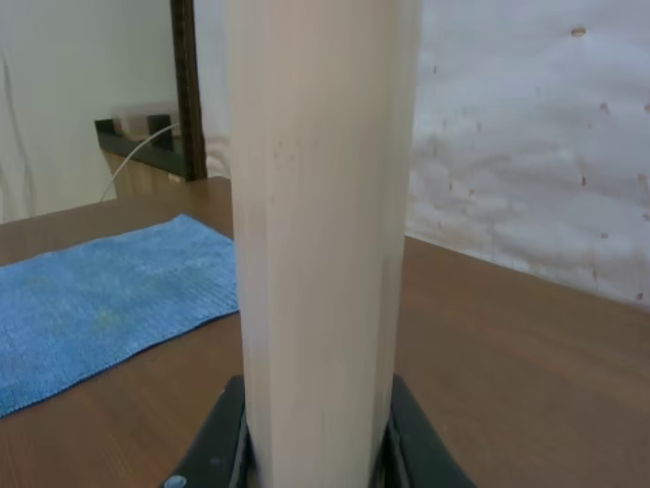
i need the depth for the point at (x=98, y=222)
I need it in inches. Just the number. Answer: 27.3
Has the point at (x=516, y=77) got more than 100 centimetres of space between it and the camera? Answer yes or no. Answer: No
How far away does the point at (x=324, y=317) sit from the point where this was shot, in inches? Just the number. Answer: 2.5
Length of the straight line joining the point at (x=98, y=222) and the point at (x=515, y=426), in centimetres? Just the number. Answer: 64.6
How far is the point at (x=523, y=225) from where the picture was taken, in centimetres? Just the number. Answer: 49.3
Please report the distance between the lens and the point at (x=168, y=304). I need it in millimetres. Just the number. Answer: 454
